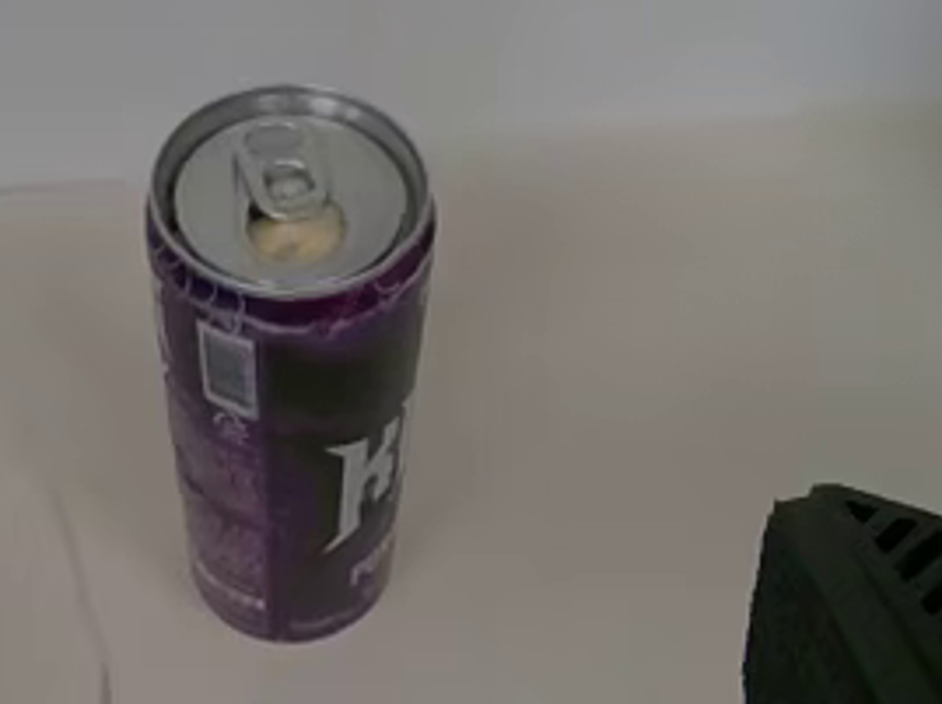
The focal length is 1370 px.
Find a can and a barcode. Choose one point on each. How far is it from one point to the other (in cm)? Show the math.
Can: pixel (292, 211), depth ≈ 25.8 cm
Barcode: pixel (229, 359), depth ≈ 26.3 cm
Gap across the image ≈ 3.0 cm
Depth gap = 26.3 − 25.8 = 0.5 cm
Straight-line distance = √(gap across the image² + depth gap²) = √(3.0² + 0.5²) = 3.0 cm
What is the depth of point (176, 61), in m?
0.423
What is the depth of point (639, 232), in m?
0.456
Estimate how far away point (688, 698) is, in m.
0.369
